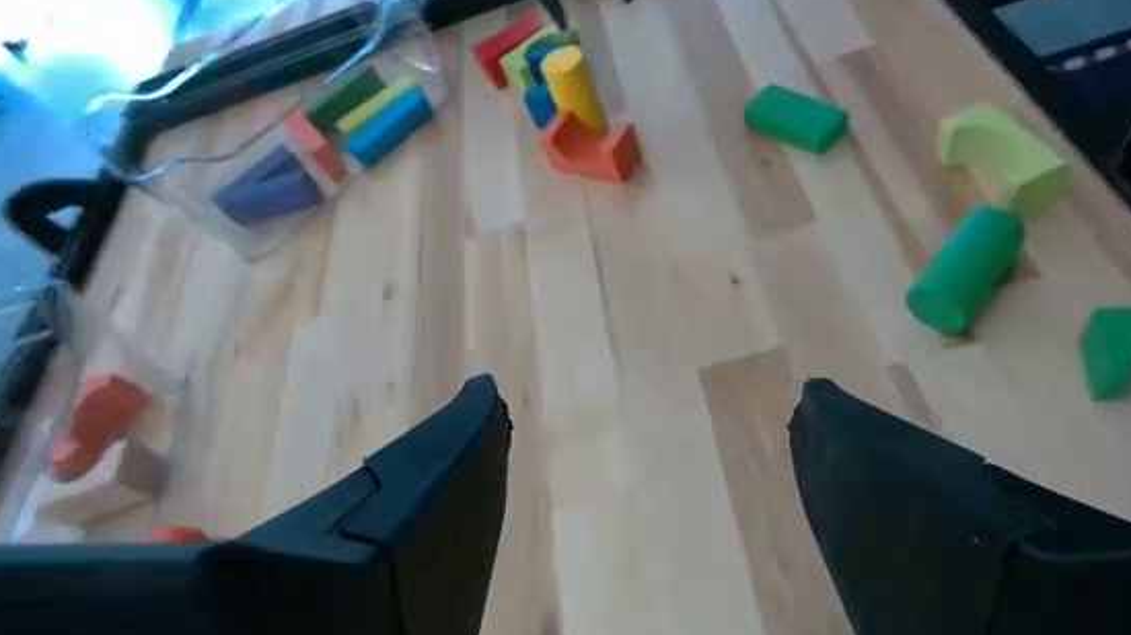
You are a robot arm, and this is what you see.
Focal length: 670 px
If I pad the canvas so the green cylinder located at <946, 299> ends up centred, which side needs no padding, right or left?
Answer: left
Would a line sliding down from the top of the photo reach the green block located at <788, 116> before the green cylinder located at <946, 299>?
Answer: yes
Which is nearer the right edge of the frame, the yellow cylinder located at <568, 79> or the green cylinder located at <946, 299>?
Answer: the green cylinder
If you read the photo like a line of English text, does the green block located at <788, 116> come before or after the middle?
Answer: after
If you pan a magnifier downward starting at the photo's top edge, which of the green cylinder located at <946, 299> or the yellow cylinder located at <568, 79> does it pass over first?
Answer: the yellow cylinder
If the camera focused exactly on the green cylinder located at <946, 299>, would the yellow cylinder located at <568, 79> be blurred because it lies in front of the focus or behind the focus?
Answer: behind the focus
